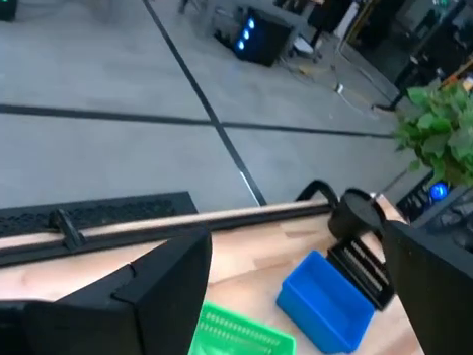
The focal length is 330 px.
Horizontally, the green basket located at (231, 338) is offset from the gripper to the left.
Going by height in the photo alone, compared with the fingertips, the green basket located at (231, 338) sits lower.
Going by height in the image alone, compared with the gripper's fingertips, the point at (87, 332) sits lower.
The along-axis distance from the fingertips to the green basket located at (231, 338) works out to 27 cm.
